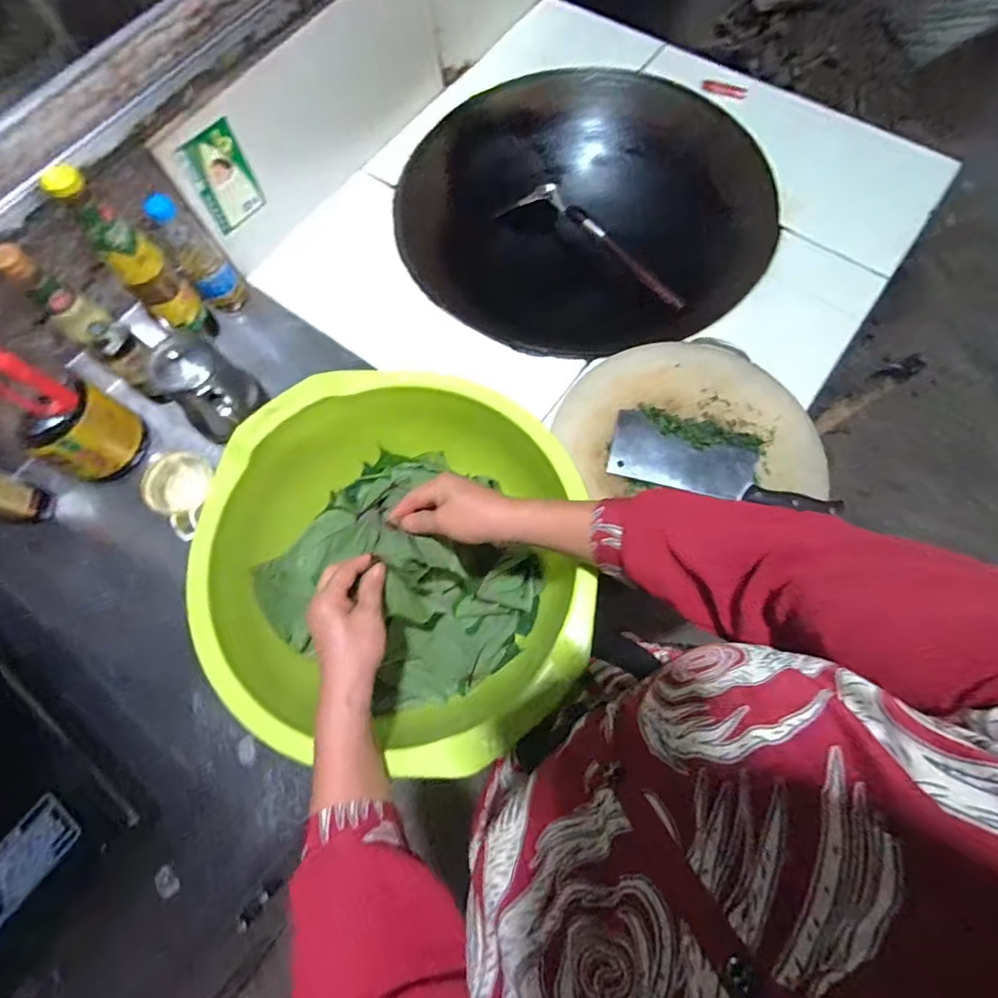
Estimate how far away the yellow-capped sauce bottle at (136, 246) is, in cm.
68.4
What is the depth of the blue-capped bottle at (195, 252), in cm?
74.0
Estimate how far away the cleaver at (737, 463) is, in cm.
66.6
